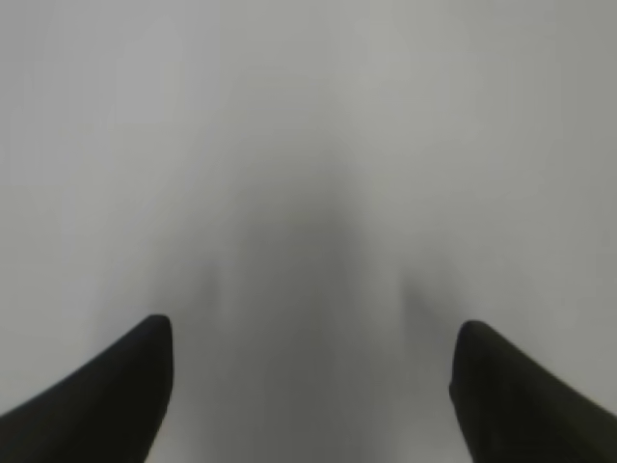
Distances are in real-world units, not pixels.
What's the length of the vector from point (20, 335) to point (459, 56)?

About 24.4 centimeters.

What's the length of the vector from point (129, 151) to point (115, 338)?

About 9.5 centimeters.

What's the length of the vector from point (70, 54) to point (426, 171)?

About 21.8 centimeters.

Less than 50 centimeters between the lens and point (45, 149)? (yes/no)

yes

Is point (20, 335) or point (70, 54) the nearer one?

Point (20, 335) is closer.

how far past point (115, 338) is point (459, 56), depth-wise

I'd say 3.5 centimeters.

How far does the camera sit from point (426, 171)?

Roughly 21.6 centimeters.

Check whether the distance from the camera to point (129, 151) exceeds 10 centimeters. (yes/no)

yes

